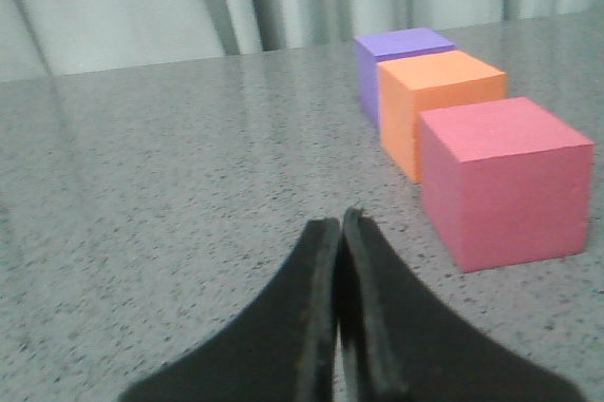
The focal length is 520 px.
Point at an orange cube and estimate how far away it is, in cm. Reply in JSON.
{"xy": [441, 79], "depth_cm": 30.1}
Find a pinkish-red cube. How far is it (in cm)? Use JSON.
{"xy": [508, 169], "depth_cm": 22.0}
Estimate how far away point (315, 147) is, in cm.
37.1
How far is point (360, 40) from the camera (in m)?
0.403
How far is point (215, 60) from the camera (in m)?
0.604
